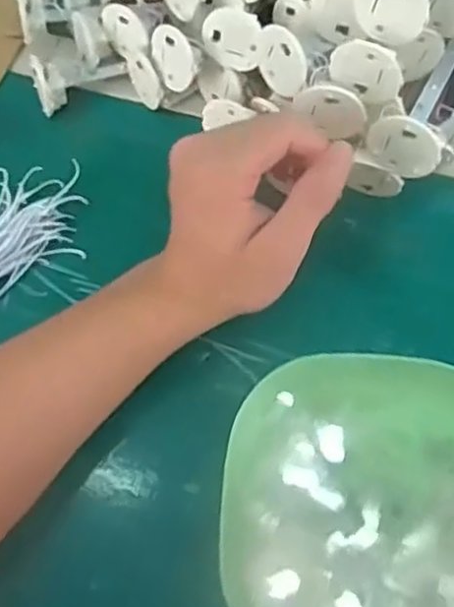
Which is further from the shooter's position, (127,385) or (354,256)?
(354,256)

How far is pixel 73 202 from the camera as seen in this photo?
1.332ft

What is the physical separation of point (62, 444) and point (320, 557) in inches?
5.36

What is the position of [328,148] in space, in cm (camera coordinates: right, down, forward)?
(4.8, -7.3, 31.0)

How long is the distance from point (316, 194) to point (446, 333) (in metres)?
0.123

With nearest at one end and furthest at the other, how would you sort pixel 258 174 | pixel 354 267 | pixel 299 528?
1. pixel 258 174
2. pixel 299 528
3. pixel 354 267

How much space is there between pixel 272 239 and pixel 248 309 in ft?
0.133

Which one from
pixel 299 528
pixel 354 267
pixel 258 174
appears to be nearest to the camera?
pixel 258 174

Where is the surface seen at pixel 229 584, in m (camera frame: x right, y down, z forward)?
(0.001, 0.124, 0.312)

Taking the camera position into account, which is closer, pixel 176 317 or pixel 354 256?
pixel 176 317

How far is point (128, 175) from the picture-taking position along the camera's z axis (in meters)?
0.413

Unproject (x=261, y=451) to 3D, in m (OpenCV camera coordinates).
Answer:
(0.017, 0.071, 0.337)

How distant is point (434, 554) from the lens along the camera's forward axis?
327mm

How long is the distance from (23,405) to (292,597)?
15.5 centimetres

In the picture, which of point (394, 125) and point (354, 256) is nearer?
point (394, 125)

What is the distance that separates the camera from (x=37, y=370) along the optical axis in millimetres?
339

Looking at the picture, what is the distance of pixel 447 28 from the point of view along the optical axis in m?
0.363

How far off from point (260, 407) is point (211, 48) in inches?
8.26

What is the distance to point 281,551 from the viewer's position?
32.6cm

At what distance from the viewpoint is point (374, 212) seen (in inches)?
15.72

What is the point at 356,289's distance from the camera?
38.8 cm

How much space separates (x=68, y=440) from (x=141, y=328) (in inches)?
2.61

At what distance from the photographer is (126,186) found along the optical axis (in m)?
0.410
